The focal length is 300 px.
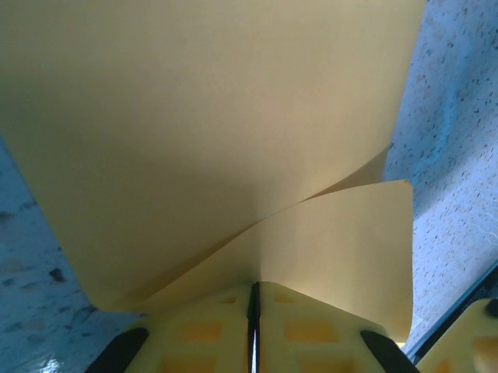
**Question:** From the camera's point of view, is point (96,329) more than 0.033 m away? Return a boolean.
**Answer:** True

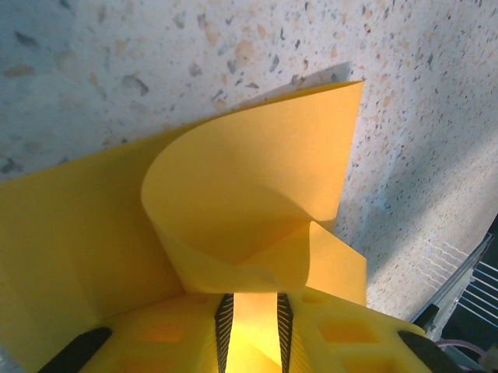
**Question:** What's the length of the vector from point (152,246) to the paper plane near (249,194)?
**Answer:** 0.027 m

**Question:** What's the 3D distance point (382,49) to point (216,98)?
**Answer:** 0.060 m

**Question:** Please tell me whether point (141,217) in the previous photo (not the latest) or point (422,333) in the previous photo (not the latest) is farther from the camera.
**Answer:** Point (422,333) in the previous photo (not the latest)

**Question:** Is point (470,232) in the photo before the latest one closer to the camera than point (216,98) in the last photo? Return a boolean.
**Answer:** False

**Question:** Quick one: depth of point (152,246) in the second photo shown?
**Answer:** 0.067 m

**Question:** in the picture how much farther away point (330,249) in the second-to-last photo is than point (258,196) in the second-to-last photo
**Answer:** 0.030 m

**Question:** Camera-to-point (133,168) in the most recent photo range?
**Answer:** 0.057 m

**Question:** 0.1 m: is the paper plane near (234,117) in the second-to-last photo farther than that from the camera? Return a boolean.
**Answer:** False

